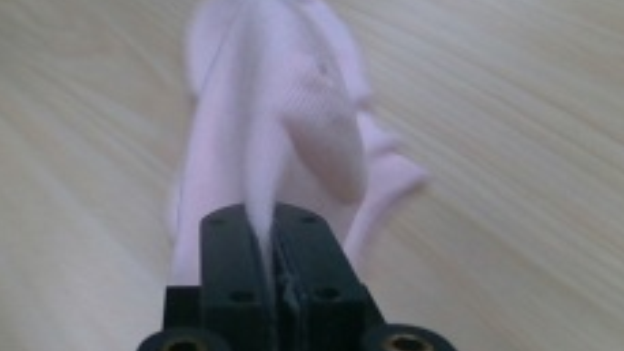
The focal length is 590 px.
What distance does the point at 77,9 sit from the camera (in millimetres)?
315

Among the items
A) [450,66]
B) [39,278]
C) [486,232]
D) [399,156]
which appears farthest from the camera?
[450,66]

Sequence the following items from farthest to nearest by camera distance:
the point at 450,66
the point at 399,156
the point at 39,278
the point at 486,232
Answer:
the point at 450,66 > the point at 399,156 > the point at 486,232 > the point at 39,278

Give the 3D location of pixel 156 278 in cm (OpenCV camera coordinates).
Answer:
(-5.5, 3.6, 20.2)

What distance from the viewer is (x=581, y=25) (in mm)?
322

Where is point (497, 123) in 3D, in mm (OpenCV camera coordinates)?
(76, -21, 270)

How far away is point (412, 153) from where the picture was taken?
0.254m

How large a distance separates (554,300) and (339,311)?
0.155 metres

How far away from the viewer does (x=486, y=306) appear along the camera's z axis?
0.679 feet

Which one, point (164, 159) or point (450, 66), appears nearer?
point (164, 159)

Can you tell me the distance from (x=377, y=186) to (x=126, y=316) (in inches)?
4.29

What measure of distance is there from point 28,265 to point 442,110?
7.26 inches

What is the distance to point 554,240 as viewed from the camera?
22.8cm

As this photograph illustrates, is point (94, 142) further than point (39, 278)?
Yes

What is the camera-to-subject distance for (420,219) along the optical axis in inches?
9.08

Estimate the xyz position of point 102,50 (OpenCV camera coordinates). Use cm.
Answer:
(-10.6, -6.4, 29.1)

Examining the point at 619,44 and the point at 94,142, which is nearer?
the point at 94,142

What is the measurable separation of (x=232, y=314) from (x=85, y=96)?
22.3cm

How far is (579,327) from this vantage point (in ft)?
0.669

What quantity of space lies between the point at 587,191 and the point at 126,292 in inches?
6.96

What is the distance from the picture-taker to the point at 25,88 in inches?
10.59

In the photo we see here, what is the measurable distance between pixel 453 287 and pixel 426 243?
0.76 inches

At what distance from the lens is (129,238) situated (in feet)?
0.701
